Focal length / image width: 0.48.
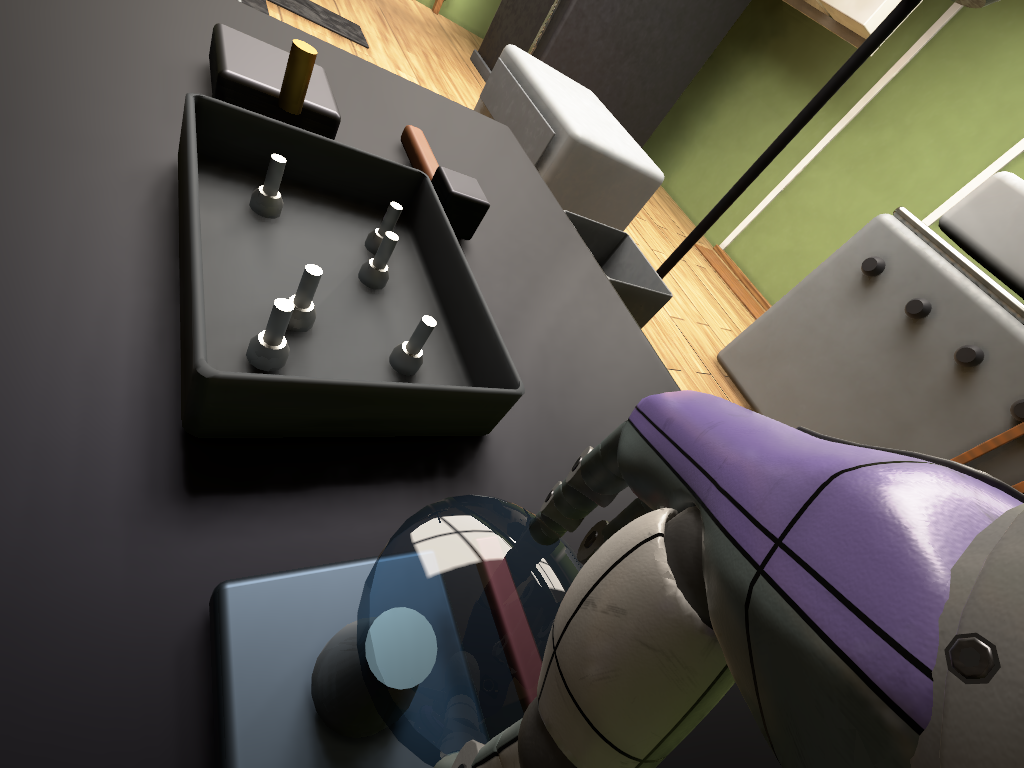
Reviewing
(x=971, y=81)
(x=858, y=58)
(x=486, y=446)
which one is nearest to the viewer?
(x=486, y=446)

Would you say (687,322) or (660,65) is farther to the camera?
(660,65)

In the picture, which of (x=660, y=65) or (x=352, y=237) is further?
(x=660, y=65)

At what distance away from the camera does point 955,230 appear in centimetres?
223.6

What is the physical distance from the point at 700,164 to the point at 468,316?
5.167m

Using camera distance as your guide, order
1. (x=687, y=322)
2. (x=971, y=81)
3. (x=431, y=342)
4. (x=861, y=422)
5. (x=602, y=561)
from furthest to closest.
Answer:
(x=971, y=81) > (x=687, y=322) > (x=861, y=422) > (x=431, y=342) > (x=602, y=561)

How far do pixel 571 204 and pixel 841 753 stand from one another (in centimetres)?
242.6

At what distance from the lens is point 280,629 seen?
239 millimetres

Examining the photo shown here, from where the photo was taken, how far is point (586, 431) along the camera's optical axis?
0.502 m

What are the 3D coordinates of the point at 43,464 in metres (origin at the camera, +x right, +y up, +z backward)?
(-0.231, -0.040, -0.250)

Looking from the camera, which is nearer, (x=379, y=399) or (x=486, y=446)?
(x=379, y=399)

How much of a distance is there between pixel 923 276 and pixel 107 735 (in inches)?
111.14

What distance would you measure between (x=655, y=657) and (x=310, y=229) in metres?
0.476

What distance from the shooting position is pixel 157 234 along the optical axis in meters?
0.377

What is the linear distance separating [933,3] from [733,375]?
3.124m

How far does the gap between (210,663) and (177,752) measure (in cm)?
3.4

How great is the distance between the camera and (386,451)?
361mm

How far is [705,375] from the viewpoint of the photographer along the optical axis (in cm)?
272.7

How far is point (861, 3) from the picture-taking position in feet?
10.503

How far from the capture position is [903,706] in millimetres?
46

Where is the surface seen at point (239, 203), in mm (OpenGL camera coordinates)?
(-235, 156, -437)

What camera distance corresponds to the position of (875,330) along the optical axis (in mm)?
2303

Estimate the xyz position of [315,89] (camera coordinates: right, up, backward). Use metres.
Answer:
(-0.218, 0.327, -0.563)
